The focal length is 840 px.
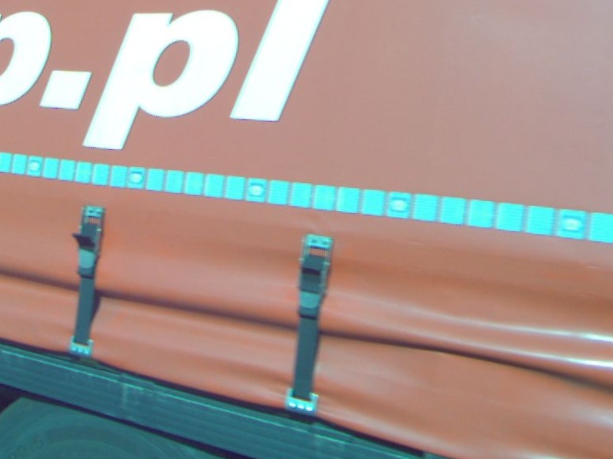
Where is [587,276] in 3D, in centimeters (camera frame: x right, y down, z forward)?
(61, 10, 204)

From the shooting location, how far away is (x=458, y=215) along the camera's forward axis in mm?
2235

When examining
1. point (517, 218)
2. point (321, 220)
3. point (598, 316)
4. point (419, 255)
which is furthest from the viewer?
point (419, 255)

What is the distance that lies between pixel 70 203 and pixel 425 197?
104 centimetres

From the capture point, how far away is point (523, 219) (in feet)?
6.14

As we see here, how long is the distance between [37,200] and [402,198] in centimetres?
110

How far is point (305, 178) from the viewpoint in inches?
94.1

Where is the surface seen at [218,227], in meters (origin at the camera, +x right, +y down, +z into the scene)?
(-0.26, -0.01, 2.40)

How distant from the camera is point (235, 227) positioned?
7.72ft

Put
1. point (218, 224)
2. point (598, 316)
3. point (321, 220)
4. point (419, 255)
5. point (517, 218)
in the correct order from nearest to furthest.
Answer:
point (598, 316) < point (517, 218) < point (321, 220) < point (419, 255) < point (218, 224)

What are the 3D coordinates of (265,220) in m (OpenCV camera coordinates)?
(-0.10, -0.02, 1.92)

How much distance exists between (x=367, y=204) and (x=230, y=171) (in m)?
0.53

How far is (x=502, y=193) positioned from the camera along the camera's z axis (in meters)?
2.19

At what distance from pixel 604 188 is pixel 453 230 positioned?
45 cm

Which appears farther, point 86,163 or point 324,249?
point 324,249

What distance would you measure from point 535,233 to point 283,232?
716mm

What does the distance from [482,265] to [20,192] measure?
138 cm

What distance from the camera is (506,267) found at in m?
2.14

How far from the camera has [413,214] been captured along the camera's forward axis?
7.04 ft

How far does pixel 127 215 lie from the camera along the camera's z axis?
2494 mm

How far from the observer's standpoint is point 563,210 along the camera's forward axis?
6.94 ft

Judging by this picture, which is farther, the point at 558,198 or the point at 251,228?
the point at 251,228

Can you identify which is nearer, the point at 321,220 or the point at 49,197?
the point at 321,220
